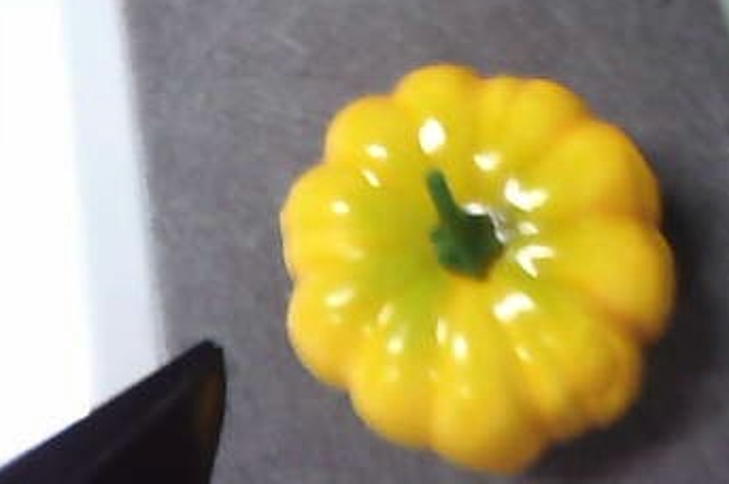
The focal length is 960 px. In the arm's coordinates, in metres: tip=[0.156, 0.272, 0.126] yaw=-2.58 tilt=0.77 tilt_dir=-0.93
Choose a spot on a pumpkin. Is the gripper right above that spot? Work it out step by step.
Pumpkin: at (477, 262)
Where the gripper would land: (514, 423)
Offset right in the picture ≈ -0.007 m
Offset up in the picture ≈ 0.028 m
Picture right, in the arm's axes = (cos(yaw), sin(yaw)) = (cos(-2.58), sin(-2.58)) = (-0.846, -0.533)
Picture up, in the arm's axes = (-sin(yaw), cos(yaw)) = (0.533, -0.846)
Move = offset right × picture right + offset up × picture up = -0.007 × (-0.846, -0.533) + 0.028 × (0.533, -0.846) = (0.021, -0.020) m
New position = tip + move = (0.156, 0.272) + (0.021, -0.020) = (0.177, 0.252) m
Length of the move = √(0.021² + (-0.020)²) = 0.029 m
Lined up (within 0.02 m)? 0.029 ≥ 0.02, so no
